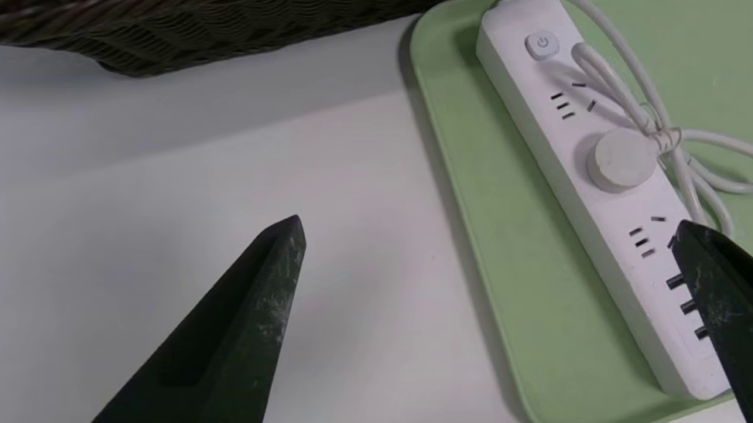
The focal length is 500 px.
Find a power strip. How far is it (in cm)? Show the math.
Position in the image: (624, 220)
Edge pixels: (509, 1), (724, 389)
Size in the image = √((724 - 509)² + (389 - 1)²) = 444 px
Physical size ≈ 23.4 cm
Distance = focal length × physical size / size in the image = 500 × 23.4 / 444 = 26.4 cm
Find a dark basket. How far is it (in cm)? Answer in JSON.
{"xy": [167, 28], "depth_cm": 23.3}
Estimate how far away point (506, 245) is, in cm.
28.2
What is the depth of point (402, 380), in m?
0.266
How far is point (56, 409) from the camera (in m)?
0.252
